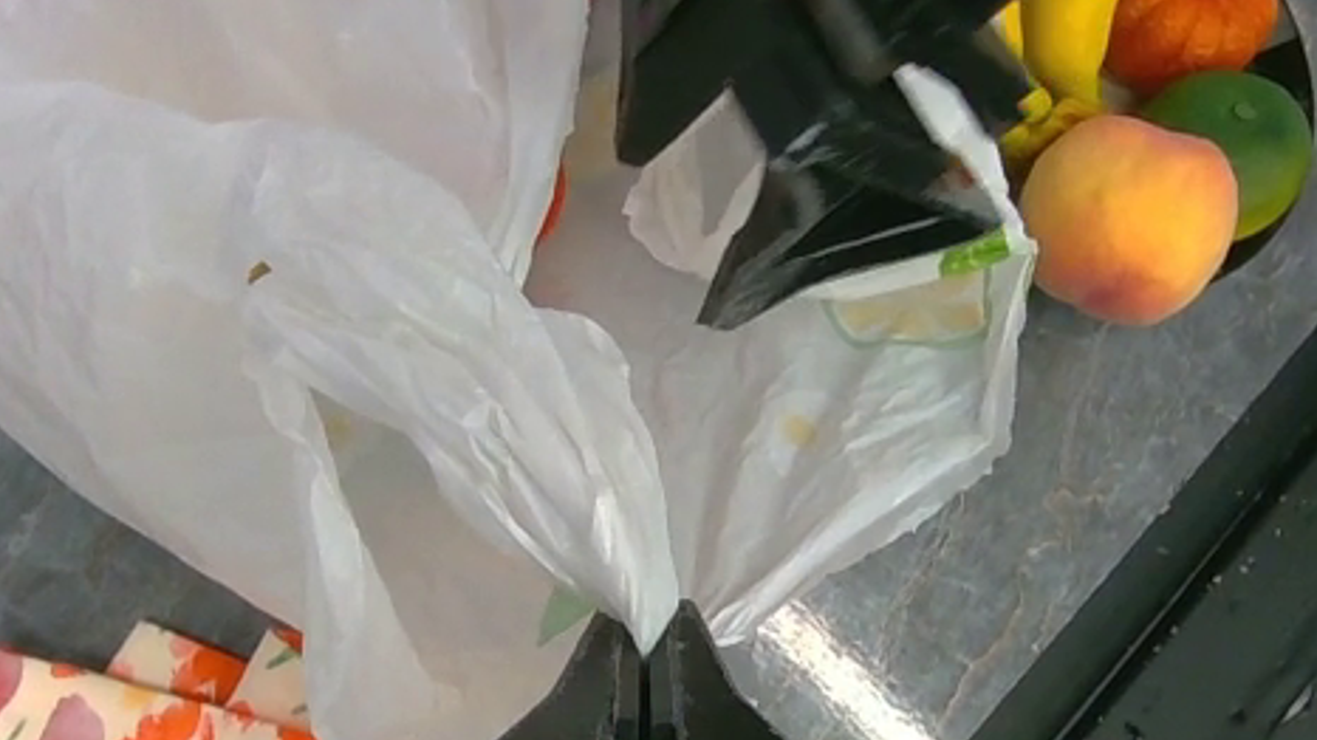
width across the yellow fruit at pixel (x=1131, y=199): 8 cm
